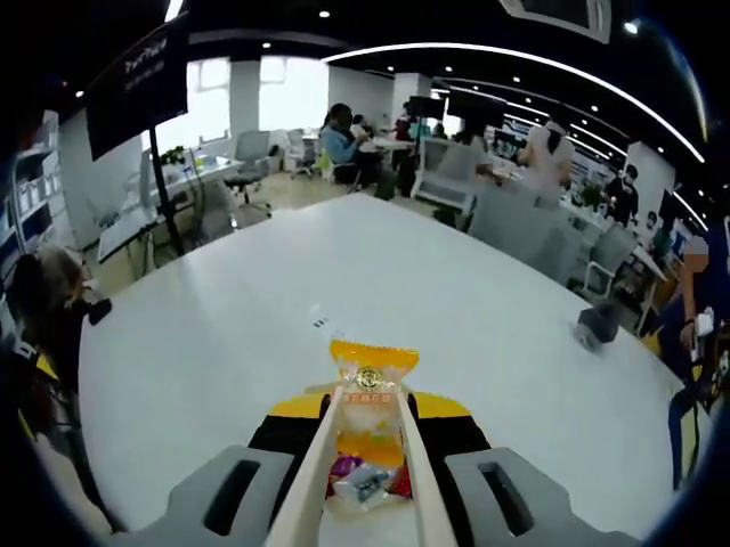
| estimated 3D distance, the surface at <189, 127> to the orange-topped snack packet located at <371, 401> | 486.9 centimeters. |
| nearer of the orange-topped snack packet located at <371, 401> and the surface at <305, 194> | The orange-topped snack packet located at <371, 401>. |
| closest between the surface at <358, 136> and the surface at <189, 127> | The surface at <358, 136>. |
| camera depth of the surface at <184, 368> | 31.0 centimeters. |
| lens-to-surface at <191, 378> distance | 29.9 centimeters. |
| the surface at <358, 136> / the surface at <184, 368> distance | 246.8 centimeters. |
